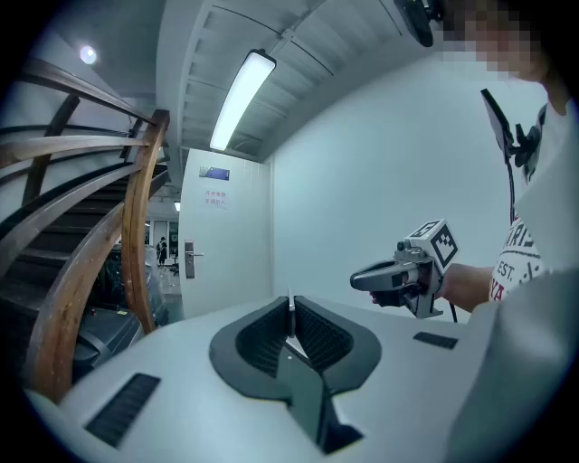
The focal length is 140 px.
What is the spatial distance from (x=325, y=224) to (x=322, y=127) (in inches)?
31.38

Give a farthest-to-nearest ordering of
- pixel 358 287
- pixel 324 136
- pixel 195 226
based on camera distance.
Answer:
pixel 195 226 → pixel 324 136 → pixel 358 287

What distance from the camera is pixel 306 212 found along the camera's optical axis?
3.576 feet

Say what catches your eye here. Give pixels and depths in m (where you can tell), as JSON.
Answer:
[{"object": "door", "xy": [225, 249], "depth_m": 1.227}, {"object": "long ceiling lamp", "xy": [240, 100]}]

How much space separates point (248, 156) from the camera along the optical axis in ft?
5.748

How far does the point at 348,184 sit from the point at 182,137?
7.031 feet

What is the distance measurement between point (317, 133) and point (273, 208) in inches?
32.84

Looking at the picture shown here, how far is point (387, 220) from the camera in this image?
0.636 meters

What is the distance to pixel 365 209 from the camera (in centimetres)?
72.8

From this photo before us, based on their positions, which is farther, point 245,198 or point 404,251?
point 245,198

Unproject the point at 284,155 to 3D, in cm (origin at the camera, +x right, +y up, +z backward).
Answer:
(-6.0, 78.5, -130.5)

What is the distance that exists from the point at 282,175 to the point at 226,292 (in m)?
1.290

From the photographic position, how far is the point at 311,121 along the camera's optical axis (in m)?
1.013

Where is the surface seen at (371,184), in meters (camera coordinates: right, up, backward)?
(0.465, 0.270, -0.696)

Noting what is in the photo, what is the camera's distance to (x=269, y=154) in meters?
1.537

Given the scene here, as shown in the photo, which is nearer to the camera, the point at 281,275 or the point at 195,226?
the point at 195,226

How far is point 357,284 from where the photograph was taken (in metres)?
0.199

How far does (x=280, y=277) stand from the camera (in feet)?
4.393
